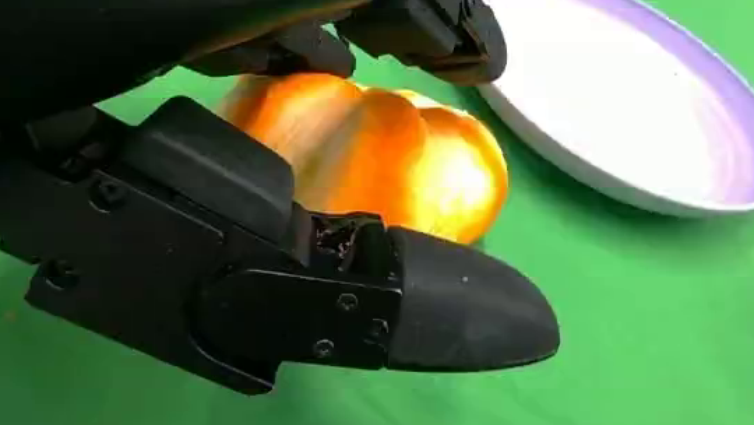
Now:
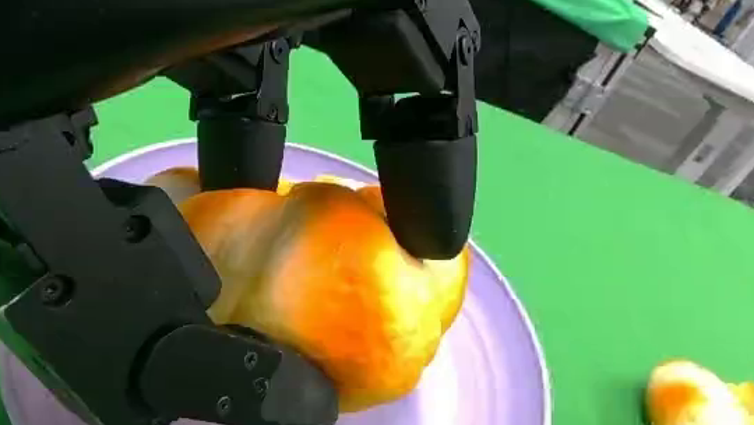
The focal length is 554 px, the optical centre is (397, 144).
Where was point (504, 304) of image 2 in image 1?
[741, 93]
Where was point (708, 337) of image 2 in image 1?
out of view
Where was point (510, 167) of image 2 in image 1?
[711, 9]
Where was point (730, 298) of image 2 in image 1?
out of view
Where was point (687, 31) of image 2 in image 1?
out of view
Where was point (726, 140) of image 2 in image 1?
out of view
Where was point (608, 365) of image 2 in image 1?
out of view
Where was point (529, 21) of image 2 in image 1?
out of view
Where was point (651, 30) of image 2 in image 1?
out of view
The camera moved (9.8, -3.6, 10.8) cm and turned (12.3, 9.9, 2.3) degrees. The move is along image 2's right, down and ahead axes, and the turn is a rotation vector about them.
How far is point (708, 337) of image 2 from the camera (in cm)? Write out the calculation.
In image 1: out of view, so can't triangulate
Estimated depth ≈ 33.8 cm
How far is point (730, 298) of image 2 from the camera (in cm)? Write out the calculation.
In image 1: out of view, so can't triangulate
Estimated depth ≈ 39.4 cm
